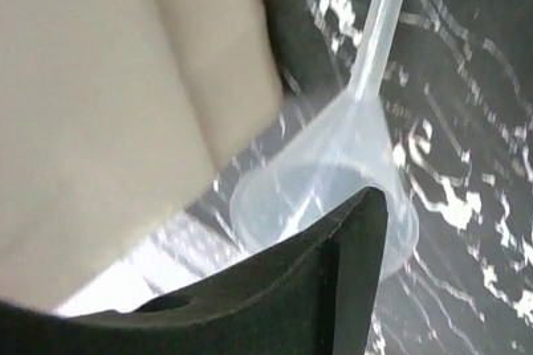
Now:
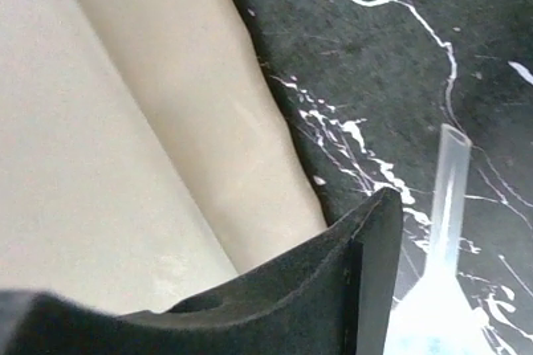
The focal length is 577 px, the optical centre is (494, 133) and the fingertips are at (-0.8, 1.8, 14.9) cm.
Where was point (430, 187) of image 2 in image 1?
[371, 4]
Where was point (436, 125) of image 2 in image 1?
out of view
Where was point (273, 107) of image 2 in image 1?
out of view
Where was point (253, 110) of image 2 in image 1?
out of view
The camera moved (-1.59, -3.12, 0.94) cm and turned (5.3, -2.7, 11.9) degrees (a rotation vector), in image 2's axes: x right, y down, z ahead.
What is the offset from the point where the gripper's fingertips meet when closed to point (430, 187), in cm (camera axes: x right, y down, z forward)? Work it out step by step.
Same point in image 1: (371, 4)
Lens distortion: small
Without the rotation = (371, 4) rotated by (-5.3, 2.7, -11.9) degrees = (383, 84)
Disparity in y = 84 - 187 = -103 px
Pixels from centre = 84 - 133 = -49 px
Depth = (focal length * move down - pixels from centre * move ahead) / disparity = (577 * (-3.12) - (-49) * 0.94) / (-103) = (-1800.24 - (-46.06)) / (-103) = -1754.18 / (-103) = 17.0 cm
Right of the camera = (x - centre x) * depth / focal length = (430 - 494) * 17.0 / 577 = -1.9 cm
Down from the camera = (y - centre y) * depth / focal length = (187 - 133) * 17.0 / 577 = 1.6 cm
From the fingertips = (right, down, depth) - fingertips = (-1.9, 1.6, 17.0) - (-0.8, 1.8, 14.9) = (-1.1, -0.2, 2.1) cm
Between the fingers? maybe
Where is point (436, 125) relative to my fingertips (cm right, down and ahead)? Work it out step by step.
Same point in image 1: out of view, so can't triangulate
Depth by eye: about 15.5 cm
Right of the camera = (x - centre x) * depth / focal length = (436 - 494) * 15.5 / 577 = -1.6 cm
Down from the camera = (y - centre y) * depth / focal length = (125 - 133) * 15.5 / 577 = -0.2 cm
From the fingertips = (right, down, depth) - fingertips = (-1.6, -0.2, 15.5) - (-0.8, 1.8, 14.9) = (-0.8, -2.0, 0.6) cm
Between the fingers? no
